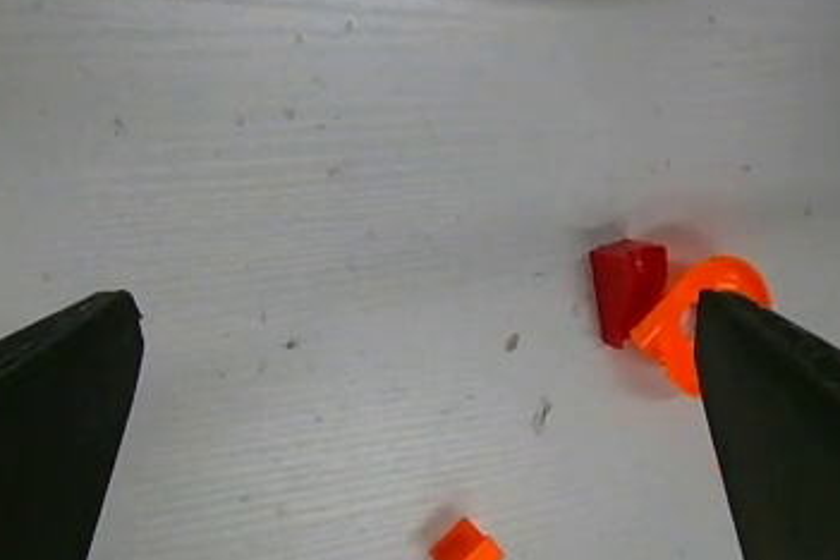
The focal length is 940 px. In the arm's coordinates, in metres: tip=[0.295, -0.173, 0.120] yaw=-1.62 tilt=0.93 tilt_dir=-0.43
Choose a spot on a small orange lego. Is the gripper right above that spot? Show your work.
Small orange lego: at (465, 554)
Where the gripper would land: (239, 253)
Offset right in the image ≈ 0.064 m
Offset up in the image ≈ -0.092 m
Image right, in the arm's axes = (cos(yaw), sin(yaw)) = (cos(-1.62), sin(-1.62)) = (-0.049, -0.999)
Image up, in the arm's axes = (-sin(yaw), cos(yaw)) = (0.999, -0.049)
Move = offset right × image right + offset up × image up = 0.064 × (-0.049, -0.999) + (-0.092) × (0.999, -0.049) = (-0.095, -0.059) m
New position = tip + move = (0.295, -0.173) + (-0.095, -0.059) = (0.200, -0.232) m
Distance to move = √((-0.095)² + (-0.059)²) = 0.112 m
Lined up (within 0.02 m)? 0.112 ≥ 0.02, so no
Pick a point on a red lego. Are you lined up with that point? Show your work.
Red lego: at (628, 269)
Where the gripper would land: (239, 253)
Offset right in the image ≈ 0.118 m
Offset up in the image ≈ -0.009 m
Image right, in the arm's axes = (cos(yaw), sin(yaw)) = (cos(-1.62), sin(-1.62)) = (-0.049, -0.999)
Image up, in the arm's axes = (-sin(yaw), cos(yaw)) = (0.999, -0.049)
Move = offset right × image right + offset up × image up = 0.118 × (-0.049, -0.999) + (-0.009) × (0.999, -0.049) = (-0.015, -0.117) m
New position = tip + move = (0.295, -0.173) + (-0.015, -0.117) = (0.280, -0.290) m
Distance to move = √((-0.015)² + (-0.117)²) = 0.118 m
Lined up (within 0.02 m)? 0.118 ≥ 0.02, so no
